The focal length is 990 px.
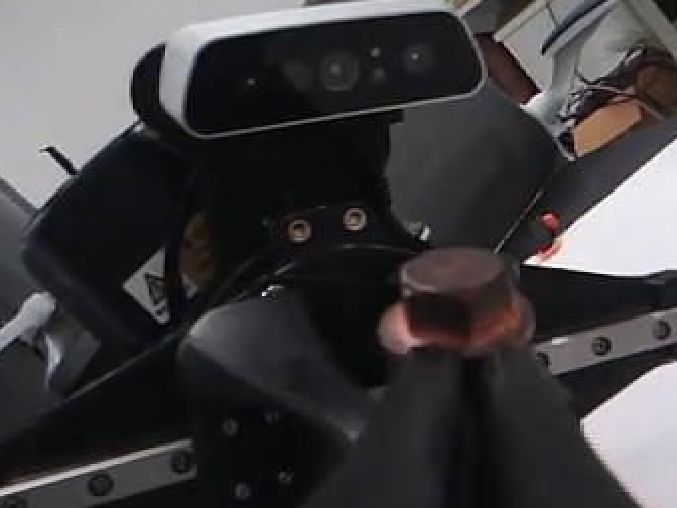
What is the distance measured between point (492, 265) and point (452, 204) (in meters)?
1.45

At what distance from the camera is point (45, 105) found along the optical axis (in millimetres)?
3461

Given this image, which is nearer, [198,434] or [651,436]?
[198,434]

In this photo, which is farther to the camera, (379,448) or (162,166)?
(162,166)

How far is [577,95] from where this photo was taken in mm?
2135

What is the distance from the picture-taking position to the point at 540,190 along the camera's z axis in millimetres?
1635

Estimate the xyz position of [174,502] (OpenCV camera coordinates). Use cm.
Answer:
(-2.8, 4.4, 18.6)

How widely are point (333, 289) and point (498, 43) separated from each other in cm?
207.2

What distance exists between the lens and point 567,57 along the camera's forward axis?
1.66m

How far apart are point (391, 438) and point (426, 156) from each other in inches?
58.10

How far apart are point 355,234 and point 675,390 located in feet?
0.90

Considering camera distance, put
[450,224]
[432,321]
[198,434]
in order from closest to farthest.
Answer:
[432,321] < [198,434] < [450,224]

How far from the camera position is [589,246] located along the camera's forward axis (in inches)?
24.50

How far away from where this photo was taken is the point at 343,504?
0.283ft

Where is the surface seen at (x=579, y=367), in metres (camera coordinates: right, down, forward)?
(0.047, 0.023, 0.193)

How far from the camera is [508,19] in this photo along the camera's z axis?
7.150ft

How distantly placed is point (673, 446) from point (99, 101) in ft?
10.54

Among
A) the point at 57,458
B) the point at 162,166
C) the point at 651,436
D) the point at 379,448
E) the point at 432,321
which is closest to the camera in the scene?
the point at 379,448

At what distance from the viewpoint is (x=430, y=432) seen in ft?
0.32

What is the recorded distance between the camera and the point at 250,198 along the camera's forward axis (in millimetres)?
222

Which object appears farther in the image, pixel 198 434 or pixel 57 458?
pixel 57 458

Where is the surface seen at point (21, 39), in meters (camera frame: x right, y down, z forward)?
(-1.048, -0.721, 3.415)

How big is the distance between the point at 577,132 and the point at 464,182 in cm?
64.1
